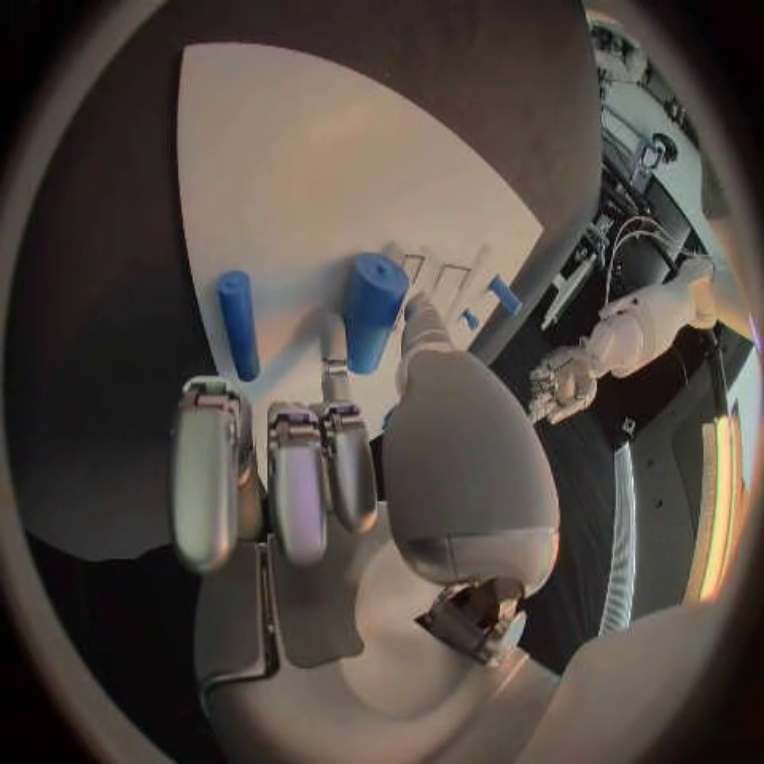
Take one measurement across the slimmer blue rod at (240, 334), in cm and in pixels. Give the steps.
Physical size ≈ 4.8 cm
Edges: (231, 271), (247, 381)
Size in the image = √((247 - 231)² + (381 - 271)²) = 111 px
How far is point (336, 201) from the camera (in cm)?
9.0
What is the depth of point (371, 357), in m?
0.140
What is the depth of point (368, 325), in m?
0.121
